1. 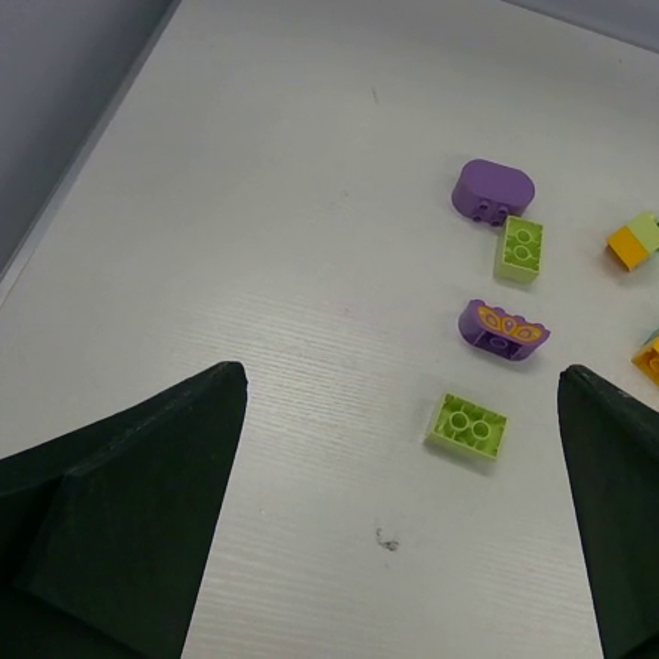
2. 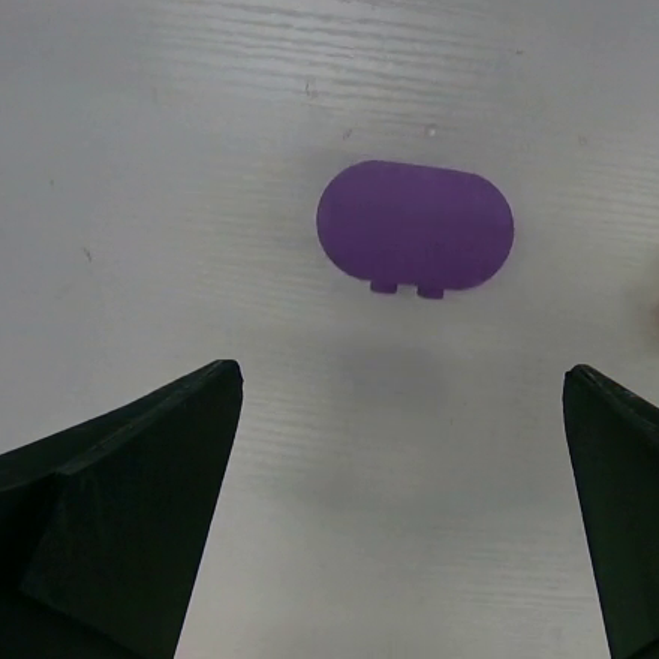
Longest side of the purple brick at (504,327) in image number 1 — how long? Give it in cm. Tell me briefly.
The length of the purple brick at (504,327) in image number 1 is about 5.9 cm.
